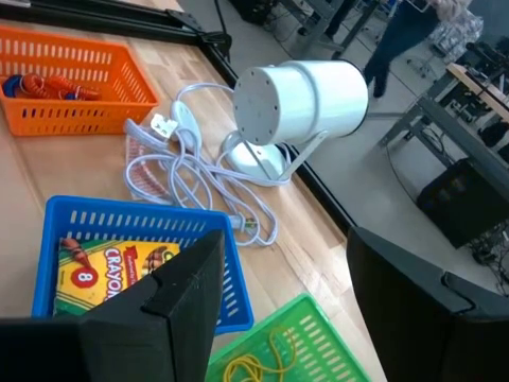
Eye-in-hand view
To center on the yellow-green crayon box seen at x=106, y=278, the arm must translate left.
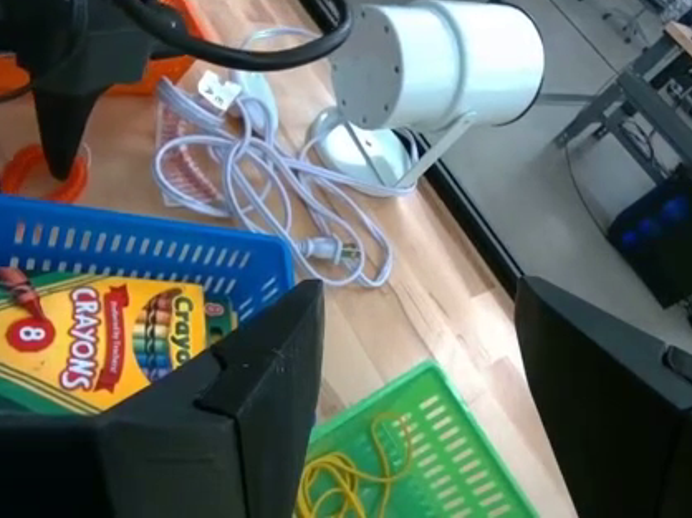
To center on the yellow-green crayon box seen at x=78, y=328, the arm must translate left.
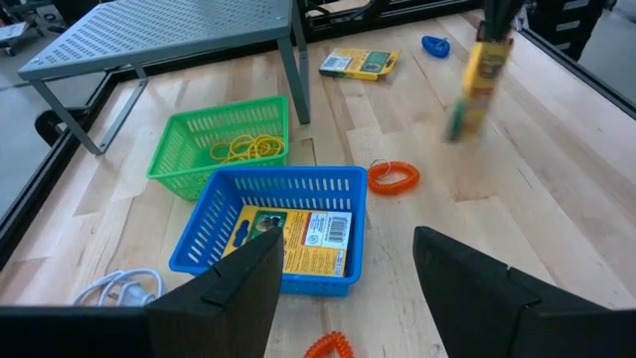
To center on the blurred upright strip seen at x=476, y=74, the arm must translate right.
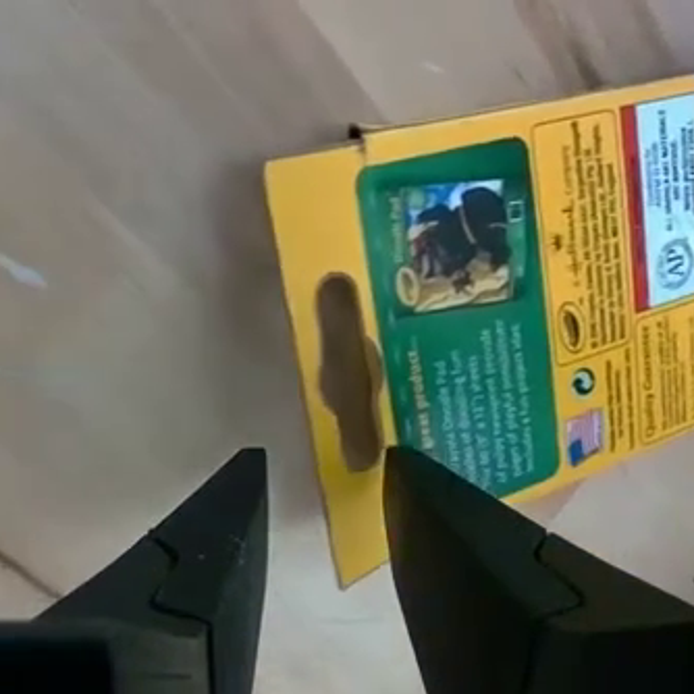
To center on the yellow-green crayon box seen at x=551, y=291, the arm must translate right.
